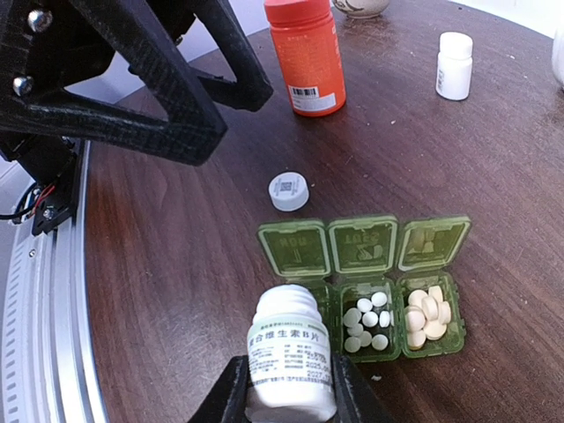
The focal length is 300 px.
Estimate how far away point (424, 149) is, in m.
0.208
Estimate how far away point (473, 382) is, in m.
0.109
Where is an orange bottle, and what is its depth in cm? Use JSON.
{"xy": [302, 24], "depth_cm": 19.1}
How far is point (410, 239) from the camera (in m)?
0.111
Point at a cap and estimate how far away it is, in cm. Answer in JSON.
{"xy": [288, 191], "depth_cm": 19.7}
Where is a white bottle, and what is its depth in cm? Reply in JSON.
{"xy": [291, 389], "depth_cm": 7.1}
